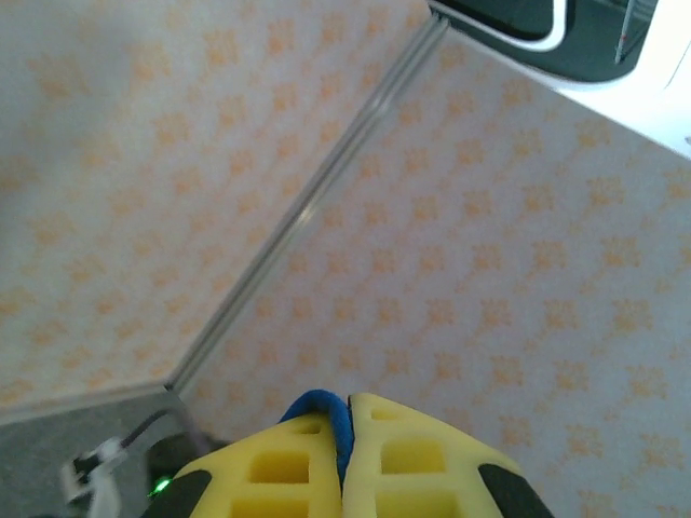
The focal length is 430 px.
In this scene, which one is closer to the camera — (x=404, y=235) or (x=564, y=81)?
(x=404, y=235)

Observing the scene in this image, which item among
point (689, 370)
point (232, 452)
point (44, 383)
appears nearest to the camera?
point (232, 452)

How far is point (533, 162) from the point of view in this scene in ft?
2.255

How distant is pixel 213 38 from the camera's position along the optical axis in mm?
517

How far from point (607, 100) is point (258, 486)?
11.271 feet

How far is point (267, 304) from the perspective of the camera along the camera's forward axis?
902 millimetres

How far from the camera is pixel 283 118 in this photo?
0.683 m

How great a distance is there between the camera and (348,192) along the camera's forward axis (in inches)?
32.90

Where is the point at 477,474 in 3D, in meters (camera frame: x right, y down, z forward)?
(0.020, 0.031, 0.061)

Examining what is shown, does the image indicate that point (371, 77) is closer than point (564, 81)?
Yes

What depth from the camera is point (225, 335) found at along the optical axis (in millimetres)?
947

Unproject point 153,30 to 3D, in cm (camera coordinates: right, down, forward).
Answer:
(-20.6, -25.4, 46.5)

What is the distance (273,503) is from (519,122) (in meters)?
0.759

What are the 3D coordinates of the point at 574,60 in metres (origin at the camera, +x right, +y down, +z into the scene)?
(1.534, -1.302, 2.749)

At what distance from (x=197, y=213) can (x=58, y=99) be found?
0.272 metres

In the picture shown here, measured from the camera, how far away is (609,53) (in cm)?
264.1

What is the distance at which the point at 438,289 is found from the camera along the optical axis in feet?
2.436

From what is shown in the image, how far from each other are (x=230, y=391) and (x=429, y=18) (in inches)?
33.26

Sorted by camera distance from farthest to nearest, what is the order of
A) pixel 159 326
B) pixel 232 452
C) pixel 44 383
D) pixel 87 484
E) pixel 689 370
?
pixel 159 326 → pixel 44 383 → pixel 689 370 → pixel 87 484 → pixel 232 452

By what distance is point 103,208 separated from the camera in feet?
1.863

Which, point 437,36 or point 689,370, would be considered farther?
point 437,36

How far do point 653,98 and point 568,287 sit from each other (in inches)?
110.66

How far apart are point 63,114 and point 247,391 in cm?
63.8
